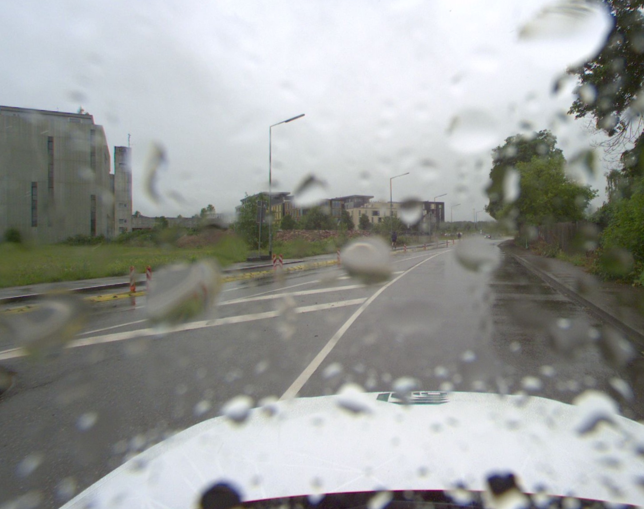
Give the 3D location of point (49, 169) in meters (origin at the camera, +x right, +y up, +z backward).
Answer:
(-48.69, 15.90, -90.88)

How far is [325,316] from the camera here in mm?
8217

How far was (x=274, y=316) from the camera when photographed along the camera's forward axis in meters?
8.31

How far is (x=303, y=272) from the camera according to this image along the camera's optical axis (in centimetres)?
1966

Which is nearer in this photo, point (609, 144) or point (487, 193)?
point (609, 144)

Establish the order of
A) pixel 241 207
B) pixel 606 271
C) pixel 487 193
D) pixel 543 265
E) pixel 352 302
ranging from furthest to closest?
1. pixel 487 193
2. pixel 241 207
3. pixel 543 265
4. pixel 606 271
5. pixel 352 302

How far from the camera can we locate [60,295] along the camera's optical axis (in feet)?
46.9

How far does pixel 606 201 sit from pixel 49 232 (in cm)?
9736

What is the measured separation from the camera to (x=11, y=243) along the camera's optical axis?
85.2 metres

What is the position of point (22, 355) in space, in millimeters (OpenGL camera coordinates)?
(-3579, -1207, -6293)

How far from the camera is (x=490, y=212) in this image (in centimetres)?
4632

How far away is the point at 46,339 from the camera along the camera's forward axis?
7107 mm

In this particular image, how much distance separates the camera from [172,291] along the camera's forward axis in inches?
533

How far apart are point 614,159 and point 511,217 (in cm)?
1641

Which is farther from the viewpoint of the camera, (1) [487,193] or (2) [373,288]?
(1) [487,193]

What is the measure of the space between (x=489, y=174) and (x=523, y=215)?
908 inches

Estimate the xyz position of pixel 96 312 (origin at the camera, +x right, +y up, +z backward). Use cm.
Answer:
(-583, -148, -1319)

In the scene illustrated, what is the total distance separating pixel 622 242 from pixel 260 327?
32.6 feet

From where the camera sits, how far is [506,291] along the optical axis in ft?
34.4

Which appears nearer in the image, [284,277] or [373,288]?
[373,288]

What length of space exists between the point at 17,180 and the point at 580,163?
9408 centimetres

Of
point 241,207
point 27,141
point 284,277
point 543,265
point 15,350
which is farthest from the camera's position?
point 27,141

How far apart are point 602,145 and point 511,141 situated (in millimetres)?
26119
